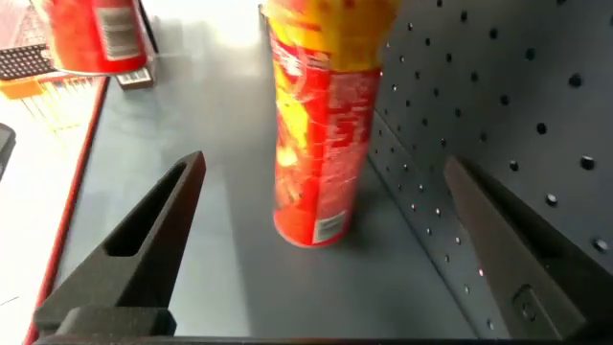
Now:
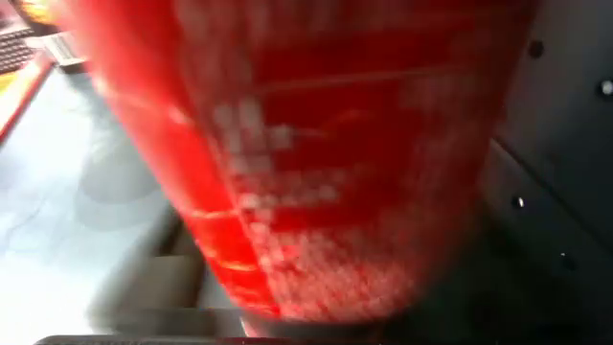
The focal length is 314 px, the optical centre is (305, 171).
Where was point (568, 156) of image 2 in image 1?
[424, 144]
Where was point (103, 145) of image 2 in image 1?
[167, 138]
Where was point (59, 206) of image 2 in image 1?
[148, 175]
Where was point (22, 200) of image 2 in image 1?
[121, 171]
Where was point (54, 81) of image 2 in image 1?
[114, 92]
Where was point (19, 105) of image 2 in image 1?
[95, 109]
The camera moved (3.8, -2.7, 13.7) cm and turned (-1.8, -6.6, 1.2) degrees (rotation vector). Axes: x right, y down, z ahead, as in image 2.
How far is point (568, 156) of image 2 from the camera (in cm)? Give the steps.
Same point in image 1: (424, 144)
Lens distortion: small
Corrected for the turn = (424, 144) rotated by (1.8, 6.6, -1.2) degrees = (467, 129)
Parallax in x = 467 - 568 = -101 px
Pixels from centre = 467 - 305 = 162 px
Depth = (focal length * move right - pixels from centre * move ahead) / parallax = (314 * 3.8 - 162 * 13.7) / (-101) = (1193.2 - 2219.4) / (-101) = -1026.2 / (-101) = 10.2 cm
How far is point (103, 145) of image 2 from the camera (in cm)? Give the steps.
Same point in image 1: (167, 138)
Lens distortion: small
Corrected for the turn = (167, 138) rotated by (1.8, 6.6, -1.2) degrees = (207, 132)
Parallax in x = 207 - 103 = 104 px
Pixels from centre = 207 - 305 = -98 px
Depth = (focal length * move right - pixels from centre * move ahead) / parallax = (314 * 3.8 - (-98) * 13.7) / 104 = (1193.2 - (-1342.6)) / 104 = 2535.8 / 104 = 24.4 cm
